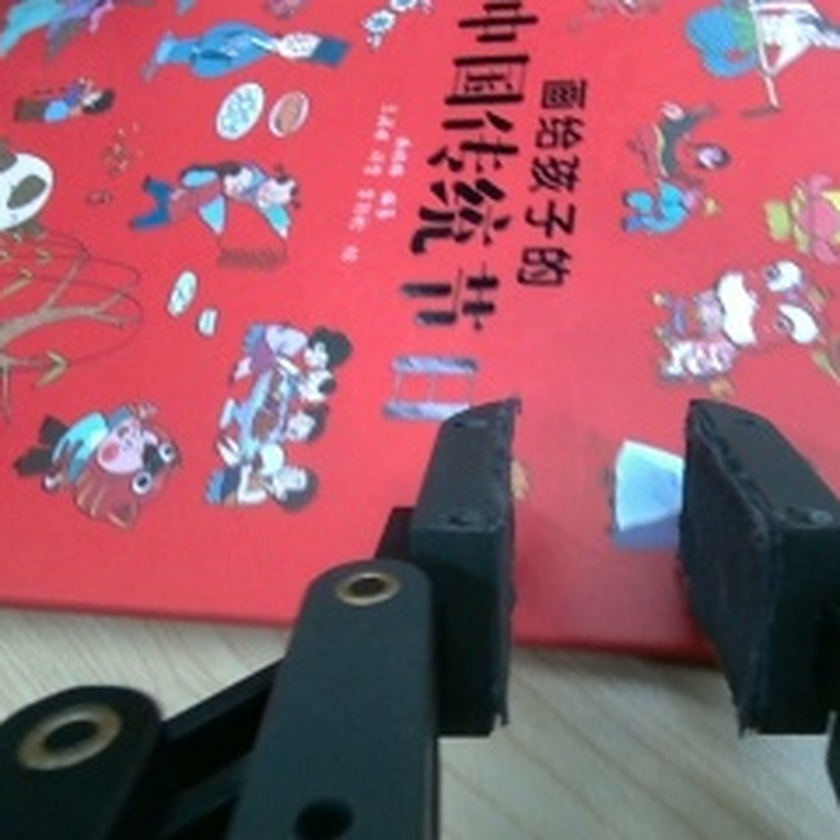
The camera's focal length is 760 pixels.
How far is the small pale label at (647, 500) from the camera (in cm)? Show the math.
Real size ≈ 1.5 cm
Edge pixels: (647, 446), (647, 544)
Size in the image = 544 - 446 = 98 px
Depth = focal length · real size / size in the image = 760 · 1.5 / 98 = 11.6 cm
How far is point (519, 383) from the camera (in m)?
0.13
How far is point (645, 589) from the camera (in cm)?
10.9
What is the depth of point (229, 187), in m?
0.16
